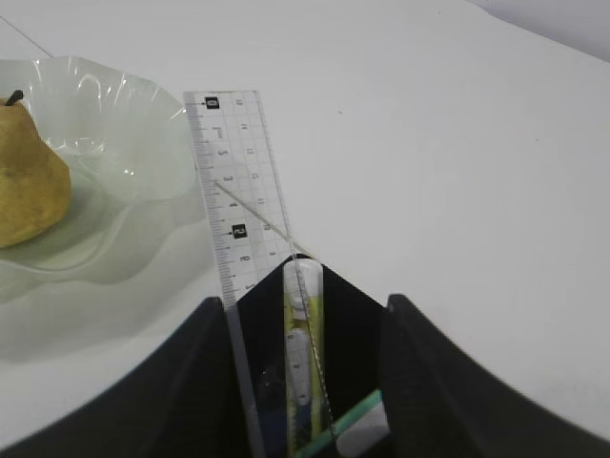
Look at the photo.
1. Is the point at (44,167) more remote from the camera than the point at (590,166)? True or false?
false
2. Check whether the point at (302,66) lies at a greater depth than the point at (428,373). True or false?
true
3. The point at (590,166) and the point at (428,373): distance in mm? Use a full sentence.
The actual distance between the point at (590,166) and the point at (428,373) is close to 431 mm.
